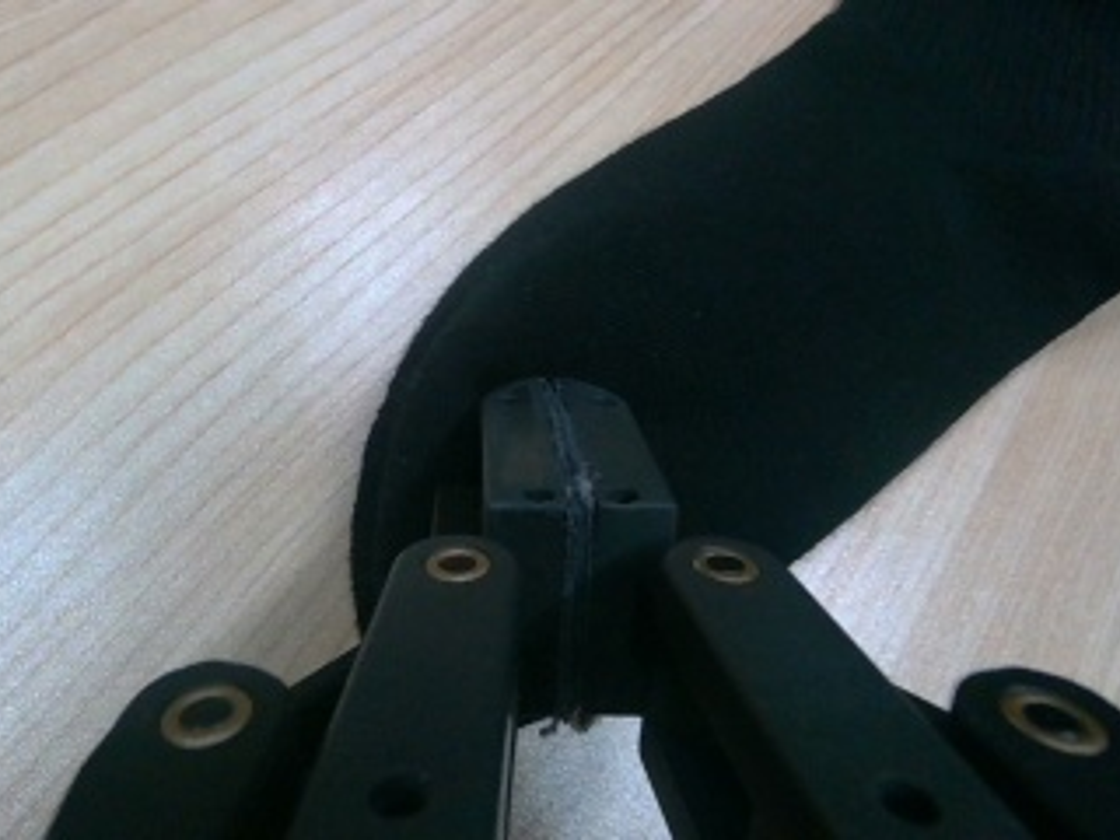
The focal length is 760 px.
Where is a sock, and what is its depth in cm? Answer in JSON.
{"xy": [817, 257], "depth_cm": 13.9}
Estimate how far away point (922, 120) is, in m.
0.162
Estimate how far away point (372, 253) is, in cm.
12.8
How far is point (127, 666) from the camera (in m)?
0.095
